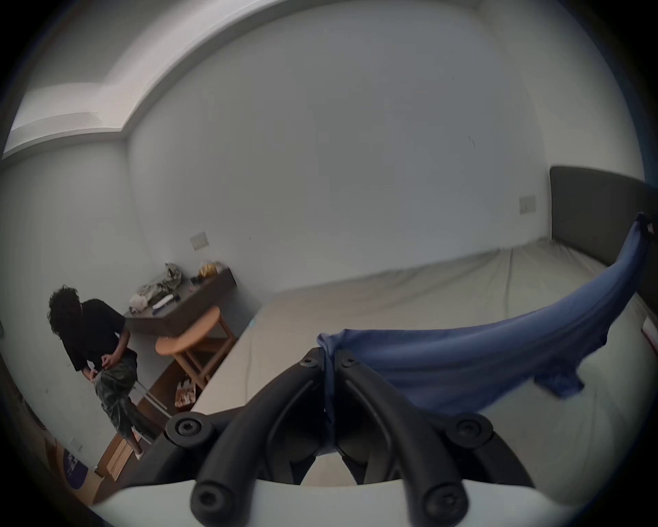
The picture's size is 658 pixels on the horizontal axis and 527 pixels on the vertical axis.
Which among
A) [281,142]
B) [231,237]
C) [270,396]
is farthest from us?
[231,237]

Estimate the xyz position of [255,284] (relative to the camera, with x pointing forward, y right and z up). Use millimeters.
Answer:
(1242, -495, -134)

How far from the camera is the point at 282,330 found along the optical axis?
2.690 feet

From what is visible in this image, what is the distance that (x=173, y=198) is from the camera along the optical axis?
1.094 meters

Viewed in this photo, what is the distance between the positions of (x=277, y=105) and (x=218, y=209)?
2.348 feet

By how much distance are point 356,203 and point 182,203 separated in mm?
1210

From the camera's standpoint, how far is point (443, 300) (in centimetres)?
69.5

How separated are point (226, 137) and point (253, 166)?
0.947ft

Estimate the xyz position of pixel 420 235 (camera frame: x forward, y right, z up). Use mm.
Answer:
(953, 484, 151)

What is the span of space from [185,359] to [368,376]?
104.7 cm

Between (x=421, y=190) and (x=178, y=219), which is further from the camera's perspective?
(x=178, y=219)

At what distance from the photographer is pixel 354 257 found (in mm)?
1062

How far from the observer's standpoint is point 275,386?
69 mm

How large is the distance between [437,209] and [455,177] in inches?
7.80

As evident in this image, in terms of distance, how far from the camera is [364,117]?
0.772 metres

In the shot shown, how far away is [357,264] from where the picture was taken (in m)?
1.075

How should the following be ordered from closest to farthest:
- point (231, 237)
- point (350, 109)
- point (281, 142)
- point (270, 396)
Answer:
point (270, 396)
point (350, 109)
point (281, 142)
point (231, 237)

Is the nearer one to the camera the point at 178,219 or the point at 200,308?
the point at 200,308

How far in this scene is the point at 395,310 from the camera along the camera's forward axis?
2.432ft

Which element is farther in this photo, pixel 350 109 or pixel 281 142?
pixel 281 142

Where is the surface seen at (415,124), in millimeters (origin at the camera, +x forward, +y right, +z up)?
(740, 427, 695)

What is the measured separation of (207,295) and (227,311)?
1.510ft

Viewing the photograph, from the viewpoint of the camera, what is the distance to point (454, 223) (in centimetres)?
89.3
